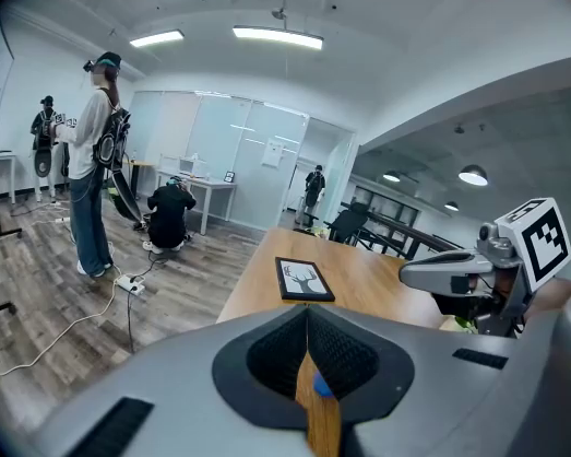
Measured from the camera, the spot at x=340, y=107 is 8.6 feet away.
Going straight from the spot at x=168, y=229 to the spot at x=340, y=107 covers 11.1 feet.
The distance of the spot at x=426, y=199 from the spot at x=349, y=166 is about 12.2 feet.
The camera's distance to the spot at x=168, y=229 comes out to 5.2 feet.
